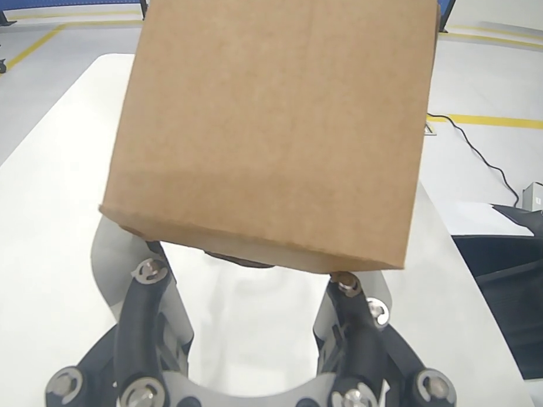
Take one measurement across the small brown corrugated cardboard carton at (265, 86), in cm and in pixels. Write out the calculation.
Actual size ≈ 8.3 cm
Endpoints: (135, 59), (424, 120)
Size in pixels = √((424 - 135)² + (120 - 59)²) = 295 px
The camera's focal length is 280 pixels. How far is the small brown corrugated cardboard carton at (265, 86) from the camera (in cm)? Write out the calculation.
Depth = focal length · actual size / size in pixels = 280 · 8.3 / 295 = 7.9 cm
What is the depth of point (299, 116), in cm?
7.6
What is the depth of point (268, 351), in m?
0.24
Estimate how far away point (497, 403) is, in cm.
22.1
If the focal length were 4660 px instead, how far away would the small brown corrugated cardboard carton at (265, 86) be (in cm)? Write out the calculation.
Depth = focal length · actual size / size in pixels = 4660 · 8.3 / 295 = 131.1 cm
